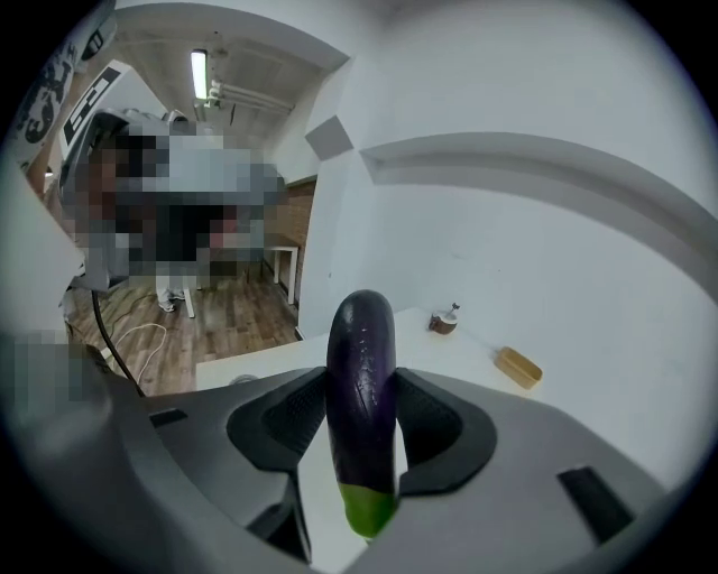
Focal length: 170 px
Q1. Quick one: depth of the dark purple eggplant at (362, 381)?
A1. 9.1 cm

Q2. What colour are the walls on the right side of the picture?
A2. White

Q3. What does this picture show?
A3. A gripper holds an eggplant above a white table in a white-walled room, with part of the background pixelated.

Q4. i need the depth for the spot at pixel (319, 403)
A4. 9.2 cm

Q5. How far is the spot at pixel (482, 242) from the dark purple eggplant at (362, 381)?
A5. 70.4 cm

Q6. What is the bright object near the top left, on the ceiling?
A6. It is a long ceiling light that is switched on.

Q7. Find the distance between the spot at pixel (329, 215) and the spot at pixel (443, 364).
A7. 100.6 cm

